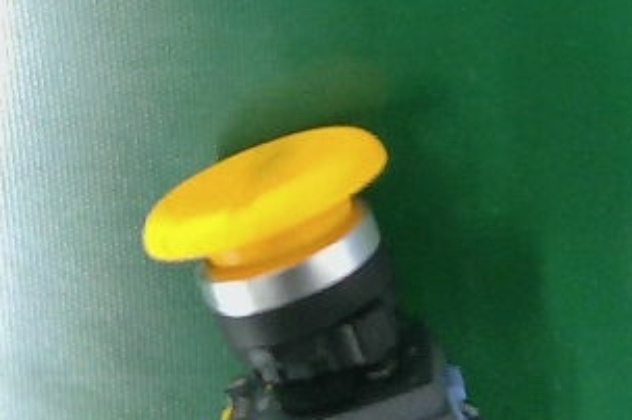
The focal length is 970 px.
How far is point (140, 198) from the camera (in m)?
0.173
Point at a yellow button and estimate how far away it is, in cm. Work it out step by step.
Location: (273, 202)
Edges: (147, 248), (381, 169)
Apparent size = sqrt((381 - 147)^2 + (248 - 169)^2) = 247 px
Real size ≈ 4.0 cm
Distance = focal length * real size / apparent size = 970 * 4.0 / 247 = 15.7 cm
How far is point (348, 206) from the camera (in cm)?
15.7
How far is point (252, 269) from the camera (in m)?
0.151
